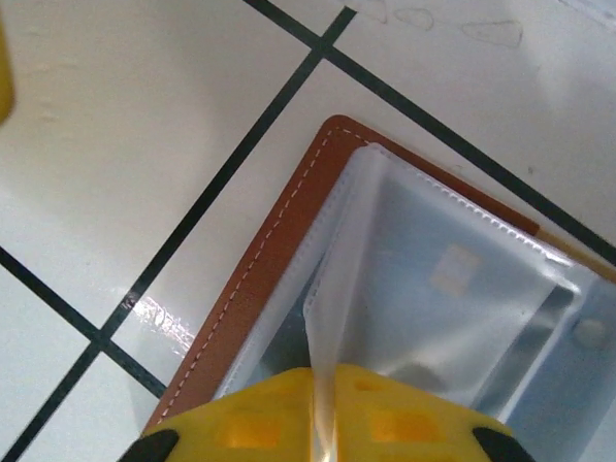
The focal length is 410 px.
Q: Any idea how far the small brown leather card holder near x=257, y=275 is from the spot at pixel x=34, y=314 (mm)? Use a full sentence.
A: The direct distance between the small brown leather card holder near x=257, y=275 and the spot at pixel x=34, y=314 works out to 64 mm.
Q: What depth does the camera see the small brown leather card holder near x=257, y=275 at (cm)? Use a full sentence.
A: The small brown leather card holder near x=257, y=275 is at a depth of 10.6 cm.
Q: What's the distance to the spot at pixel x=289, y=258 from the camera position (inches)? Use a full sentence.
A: The depth of the spot at pixel x=289, y=258 is 4.2 in.
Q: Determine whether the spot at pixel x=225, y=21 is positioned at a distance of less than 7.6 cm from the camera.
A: no
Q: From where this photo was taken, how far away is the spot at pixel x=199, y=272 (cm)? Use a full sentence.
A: The camera sees the spot at pixel x=199, y=272 at a depth of 10.9 cm.
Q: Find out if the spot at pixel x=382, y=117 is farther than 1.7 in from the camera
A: yes
